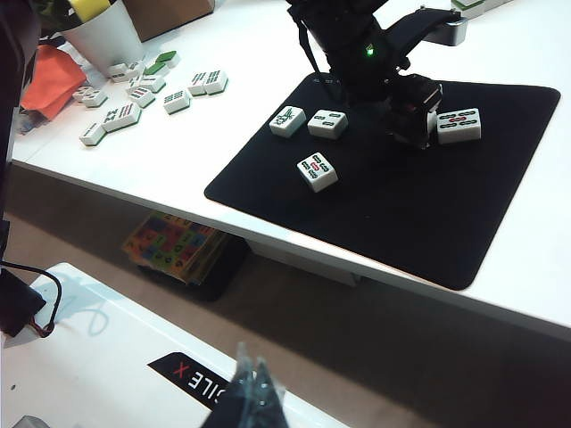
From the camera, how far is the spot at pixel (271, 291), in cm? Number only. 135.4
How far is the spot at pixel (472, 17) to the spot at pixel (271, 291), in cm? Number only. 98.3
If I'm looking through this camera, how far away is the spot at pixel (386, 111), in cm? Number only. 47.4
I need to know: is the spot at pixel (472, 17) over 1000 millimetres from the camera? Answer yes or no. no
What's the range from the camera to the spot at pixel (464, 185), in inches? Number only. 16.7
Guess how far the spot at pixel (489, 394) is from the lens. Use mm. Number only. 958
